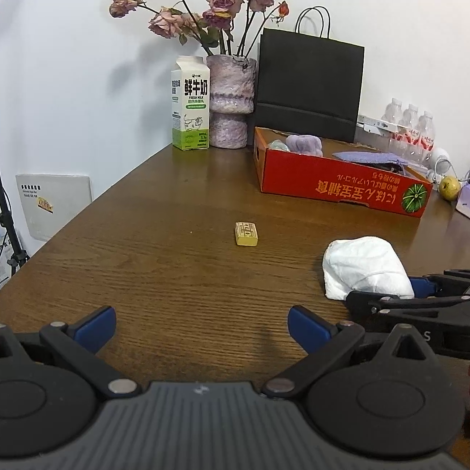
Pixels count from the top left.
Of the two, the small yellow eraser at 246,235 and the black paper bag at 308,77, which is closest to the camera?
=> the small yellow eraser
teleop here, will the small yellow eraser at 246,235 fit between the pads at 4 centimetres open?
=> yep
